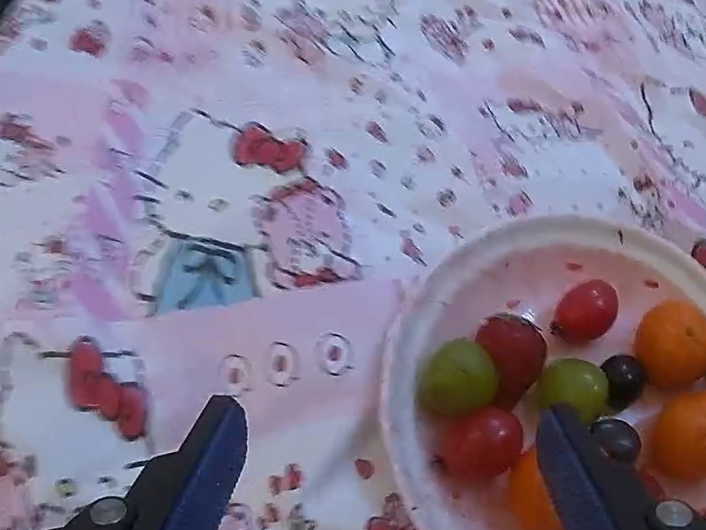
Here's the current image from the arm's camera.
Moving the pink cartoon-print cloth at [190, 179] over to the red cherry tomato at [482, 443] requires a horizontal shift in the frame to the right.
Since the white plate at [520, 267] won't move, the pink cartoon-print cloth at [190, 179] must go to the right in the image to meet it.
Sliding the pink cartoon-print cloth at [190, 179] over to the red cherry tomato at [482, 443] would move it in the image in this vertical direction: down.
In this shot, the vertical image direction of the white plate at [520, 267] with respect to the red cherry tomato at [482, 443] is up.
